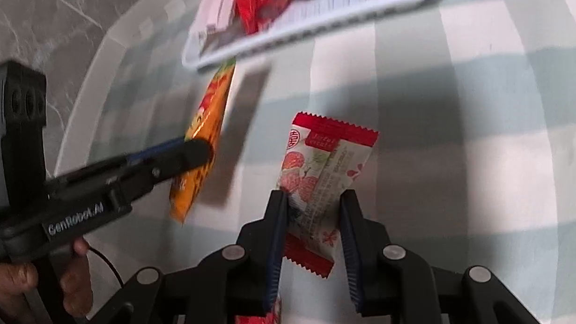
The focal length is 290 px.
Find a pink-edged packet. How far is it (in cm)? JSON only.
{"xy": [328, 153], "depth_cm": 11.9}
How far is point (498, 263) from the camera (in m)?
0.113
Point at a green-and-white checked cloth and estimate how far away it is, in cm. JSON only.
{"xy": [525, 102], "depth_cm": 13.5}
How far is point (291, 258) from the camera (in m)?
0.116
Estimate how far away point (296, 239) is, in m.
0.117
